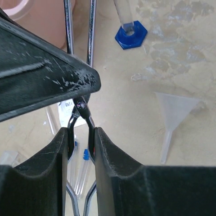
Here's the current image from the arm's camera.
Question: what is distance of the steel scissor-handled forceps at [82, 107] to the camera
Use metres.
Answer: 0.13 metres

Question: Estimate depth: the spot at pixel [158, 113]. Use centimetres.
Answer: 32 centimetres

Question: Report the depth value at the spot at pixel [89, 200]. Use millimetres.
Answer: 312 millimetres

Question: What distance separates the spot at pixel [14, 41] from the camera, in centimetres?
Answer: 10 centimetres

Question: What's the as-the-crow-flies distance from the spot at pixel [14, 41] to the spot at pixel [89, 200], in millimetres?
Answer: 282 millimetres

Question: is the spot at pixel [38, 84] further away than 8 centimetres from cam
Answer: yes

